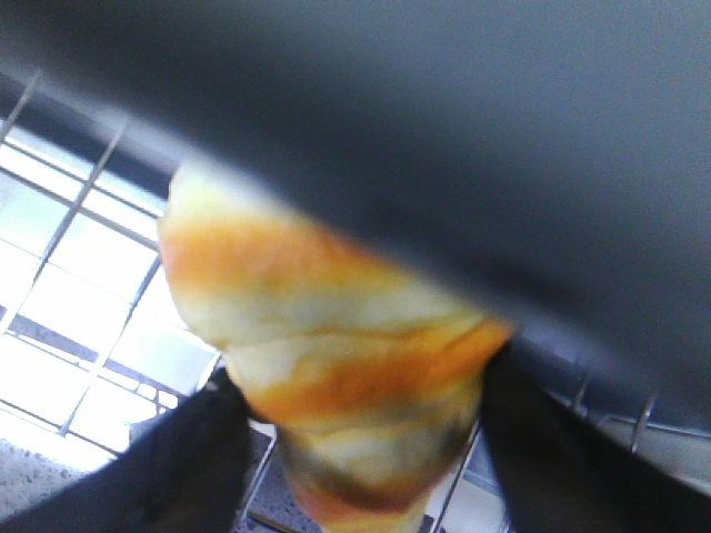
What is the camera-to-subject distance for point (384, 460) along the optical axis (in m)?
0.09

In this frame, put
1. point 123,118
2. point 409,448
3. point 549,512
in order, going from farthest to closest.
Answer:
point 123,118 > point 409,448 > point 549,512

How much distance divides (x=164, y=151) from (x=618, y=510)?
0.523ft

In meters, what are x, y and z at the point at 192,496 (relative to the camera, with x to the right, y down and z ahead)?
(-0.021, 0.032, 0.073)

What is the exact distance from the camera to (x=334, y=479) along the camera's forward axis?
89 millimetres

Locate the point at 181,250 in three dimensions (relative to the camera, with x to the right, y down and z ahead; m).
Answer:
(-0.026, 0.000, 0.082)

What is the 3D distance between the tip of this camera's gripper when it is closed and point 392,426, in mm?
33

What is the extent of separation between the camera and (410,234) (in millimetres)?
78

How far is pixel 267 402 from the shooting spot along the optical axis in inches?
3.33

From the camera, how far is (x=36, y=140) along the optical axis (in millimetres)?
171

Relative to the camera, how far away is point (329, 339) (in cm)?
8.0

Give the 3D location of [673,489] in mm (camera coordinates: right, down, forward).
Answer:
(38, 27, 64)

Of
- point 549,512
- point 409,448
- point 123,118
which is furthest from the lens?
point 123,118

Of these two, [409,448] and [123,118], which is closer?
[409,448]

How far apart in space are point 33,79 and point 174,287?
0.424ft

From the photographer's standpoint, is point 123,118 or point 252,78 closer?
point 252,78

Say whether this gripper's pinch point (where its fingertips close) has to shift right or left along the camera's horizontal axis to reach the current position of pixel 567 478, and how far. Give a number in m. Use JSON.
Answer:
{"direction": "right", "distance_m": 0.025}

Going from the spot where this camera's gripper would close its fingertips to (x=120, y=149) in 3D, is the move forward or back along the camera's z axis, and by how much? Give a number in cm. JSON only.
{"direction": "forward", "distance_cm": 5.9}

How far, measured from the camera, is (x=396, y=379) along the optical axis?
8.1cm

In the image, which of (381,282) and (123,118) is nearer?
(381,282)

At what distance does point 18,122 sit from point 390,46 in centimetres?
15.2

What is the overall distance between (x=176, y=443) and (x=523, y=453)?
0.164 ft

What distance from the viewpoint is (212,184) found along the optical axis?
0.08 m

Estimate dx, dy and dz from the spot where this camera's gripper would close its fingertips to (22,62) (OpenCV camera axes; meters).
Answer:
(-0.093, -0.084, 0.034)

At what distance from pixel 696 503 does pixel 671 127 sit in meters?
0.04

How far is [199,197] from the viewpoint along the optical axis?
0.263 feet

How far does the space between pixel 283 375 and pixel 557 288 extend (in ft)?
0.15
